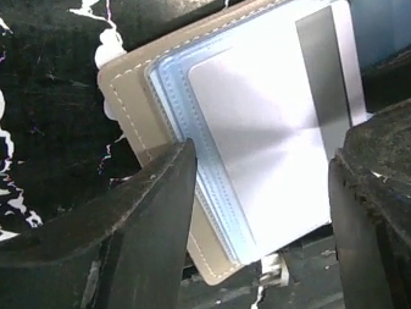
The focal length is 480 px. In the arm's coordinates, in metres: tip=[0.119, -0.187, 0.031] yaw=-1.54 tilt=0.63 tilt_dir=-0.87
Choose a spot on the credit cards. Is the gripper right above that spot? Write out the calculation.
Credit cards: at (258, 122)
Where the gripper would land: (248, 143)
Error right in the image ≈ 0.003 m
Error up in the image ≈ 0.007 m
Image right, in the arm's axes = (cos(yaw), sin(yaw)) = (cos(-1.54), sin(-1.54)) = (0.031, -1.000)
Image up, in the arm's axes = (-sin(yaw), cos(yaw)) = (1.000, 0.031)
Move = error right × image right + error up × image up = 0.003 × (0.031, -1.000) + 0.007 × (1.000, 0.031) = (0.007, -0.003) m
Goal = tip + move = (0.119, -0.187) + (0.007, -0.003) = (0.126, -0.190) m
Length of the move = √(0.007² + (-0.003)²) = 0.008 m
Lined up (within 0.02 m)? 0.008 < 0.02, so yes
